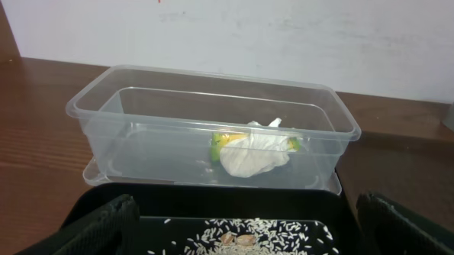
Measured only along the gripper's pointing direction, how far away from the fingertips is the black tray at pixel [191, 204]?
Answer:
Approx. 13.1 cm
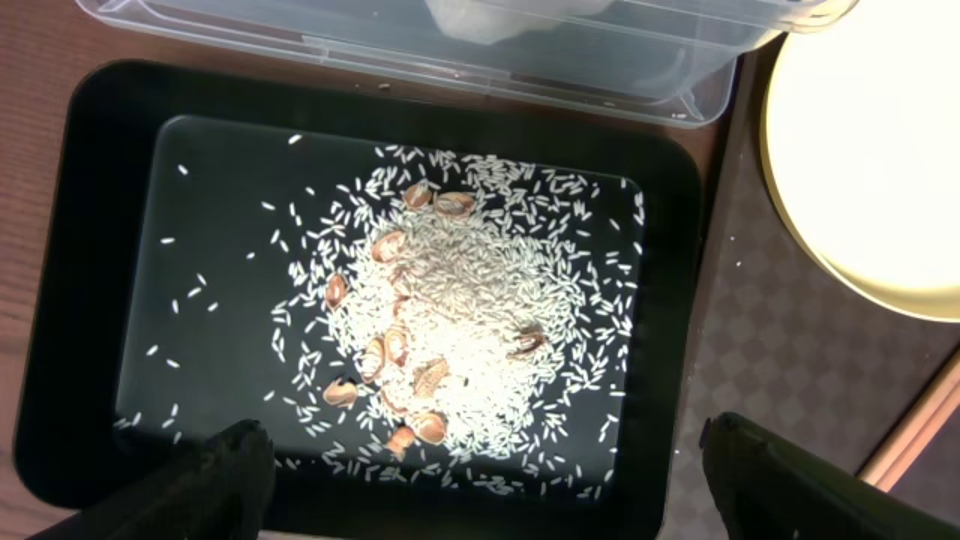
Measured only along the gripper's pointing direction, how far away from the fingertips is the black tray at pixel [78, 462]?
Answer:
Approx. 8.4 cm
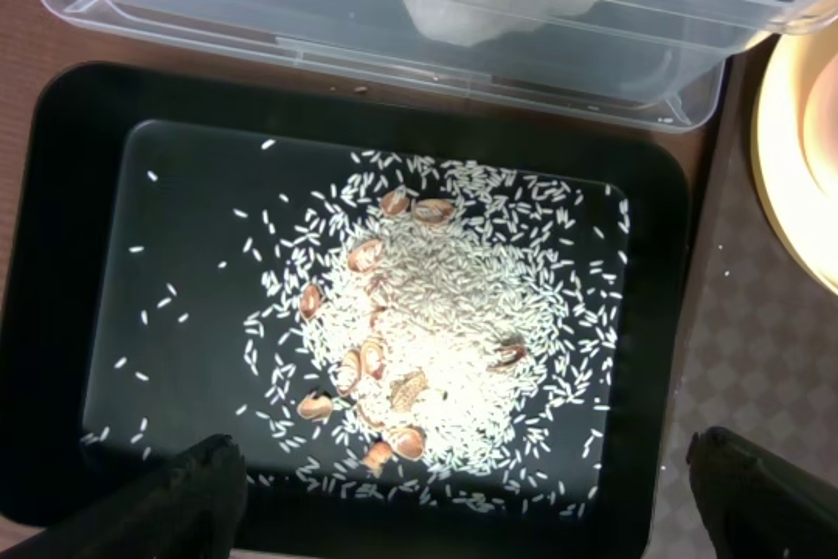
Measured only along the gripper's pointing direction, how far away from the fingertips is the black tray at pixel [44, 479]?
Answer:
Approx. 8.4 cm
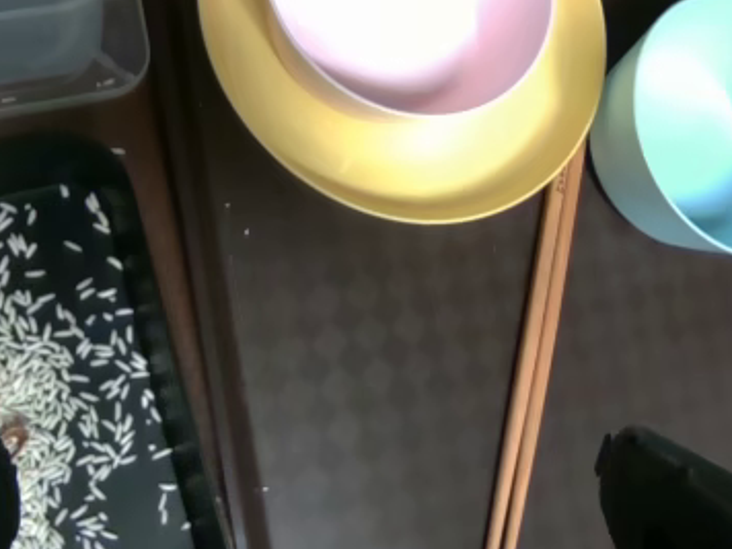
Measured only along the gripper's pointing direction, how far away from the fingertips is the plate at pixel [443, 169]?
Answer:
Approx. 20.6 cm
